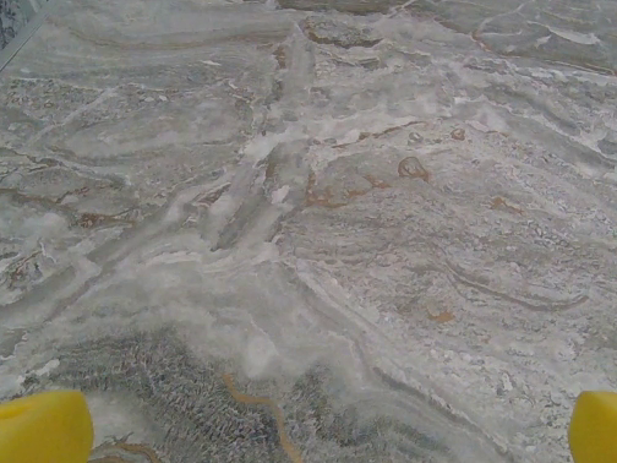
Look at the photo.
How far away from the viewer does pixel x=534, y=205 sit? Reply in plain English.
Somewhere near 202 millimeters.
Find the distance between pixel x=511, y=434 and pixel x=534, y=205. Reply in plain English.
I get 100 millimeters.
Roughly how far is pixel x=599, y=457 from pixel x=591, y=101 in the actual scene? Reply in plain English.
About 217 millimeters apart.
Is it the case that pixel x=323, y=167 lies farther from the camera than pixel x=511, y=434? Write 1 for yes and 0 for no.
1
What's the depth to pixel x=533, y=27? Reply in plain English.
It's about 291 millimeters away.
Could you estimate how much farther pixel x=194, y=60 is from the camera than pixel x=599, y=457? Reply in plain English.
By about 201 millimeters.
If I'm looking through this camera, how far away is pixel x=591, y=101? Reply in plain English.
Maybe 244 millimeters.
